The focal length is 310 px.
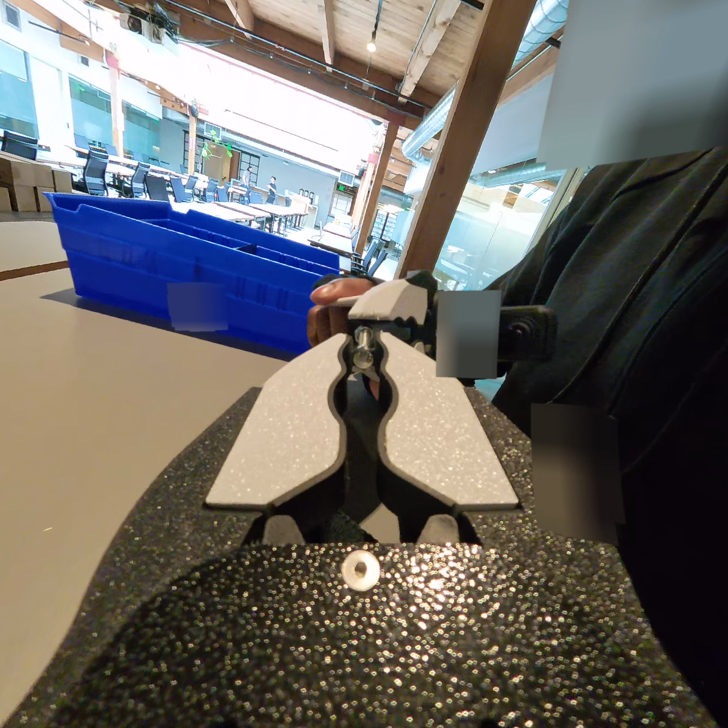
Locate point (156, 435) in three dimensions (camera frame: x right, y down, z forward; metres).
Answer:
(-0.144, 0.050, 0.212)

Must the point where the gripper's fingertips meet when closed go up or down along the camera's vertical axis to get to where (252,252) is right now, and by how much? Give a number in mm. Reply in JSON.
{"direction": "up", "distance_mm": 170}

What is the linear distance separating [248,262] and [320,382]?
27.4 centimetres

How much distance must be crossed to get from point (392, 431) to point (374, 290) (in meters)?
0.11

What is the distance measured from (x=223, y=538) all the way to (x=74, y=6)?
25.172 ft

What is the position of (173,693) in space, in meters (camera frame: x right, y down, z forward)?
(-0.024, 0.041, 0.038)

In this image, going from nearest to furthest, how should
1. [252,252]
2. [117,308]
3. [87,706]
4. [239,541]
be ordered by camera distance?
[87,706] < [239,541] < [117,308] < [252,252]

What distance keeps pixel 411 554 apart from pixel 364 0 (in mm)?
5198

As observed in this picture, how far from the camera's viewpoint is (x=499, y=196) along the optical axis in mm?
3834

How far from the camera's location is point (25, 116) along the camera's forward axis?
477.6cm

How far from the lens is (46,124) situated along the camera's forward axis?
16.375 feet

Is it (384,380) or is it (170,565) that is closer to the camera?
(170,565)

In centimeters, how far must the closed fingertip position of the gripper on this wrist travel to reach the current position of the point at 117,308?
35.3

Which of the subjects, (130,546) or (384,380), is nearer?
(130,546)

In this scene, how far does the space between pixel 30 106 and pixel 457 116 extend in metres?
7.24

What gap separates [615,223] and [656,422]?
19.3 cm

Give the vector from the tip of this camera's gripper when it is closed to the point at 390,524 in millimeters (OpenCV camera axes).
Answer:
(18, 117, 60)

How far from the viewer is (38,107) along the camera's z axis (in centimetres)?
488.9

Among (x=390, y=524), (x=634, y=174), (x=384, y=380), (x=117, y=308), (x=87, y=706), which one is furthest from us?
(x=117, y=308)

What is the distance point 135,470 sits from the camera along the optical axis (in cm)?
18.5

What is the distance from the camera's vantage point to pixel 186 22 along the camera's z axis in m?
4.27

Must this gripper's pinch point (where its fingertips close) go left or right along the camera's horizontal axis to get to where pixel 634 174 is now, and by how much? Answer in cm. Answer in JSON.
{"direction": "right", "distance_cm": 24.9}

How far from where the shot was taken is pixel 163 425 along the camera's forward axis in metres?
0.22

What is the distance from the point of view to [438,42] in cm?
326.5

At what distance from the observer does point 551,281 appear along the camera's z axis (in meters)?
0.34

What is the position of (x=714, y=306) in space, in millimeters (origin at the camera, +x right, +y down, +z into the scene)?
(199, -33, 173)
